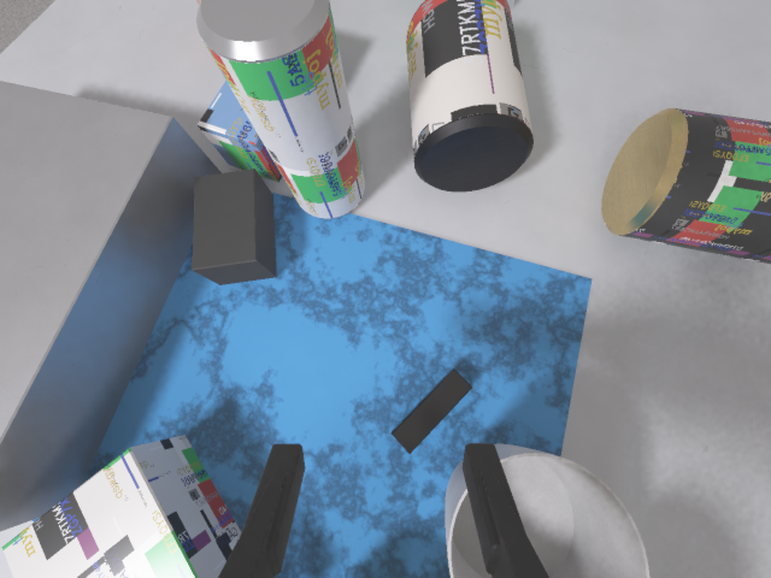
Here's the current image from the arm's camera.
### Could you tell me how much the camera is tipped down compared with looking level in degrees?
74

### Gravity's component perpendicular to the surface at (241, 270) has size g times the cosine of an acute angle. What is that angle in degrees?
90

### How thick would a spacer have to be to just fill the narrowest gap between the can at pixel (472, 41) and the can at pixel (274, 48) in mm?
35

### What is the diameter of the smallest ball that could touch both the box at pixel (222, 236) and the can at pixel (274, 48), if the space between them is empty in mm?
18

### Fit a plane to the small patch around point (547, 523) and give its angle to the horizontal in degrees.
0

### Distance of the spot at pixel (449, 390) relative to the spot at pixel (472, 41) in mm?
205

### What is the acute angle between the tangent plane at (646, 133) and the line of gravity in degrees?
0

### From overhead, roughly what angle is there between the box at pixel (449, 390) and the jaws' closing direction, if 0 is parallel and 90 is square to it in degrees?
44

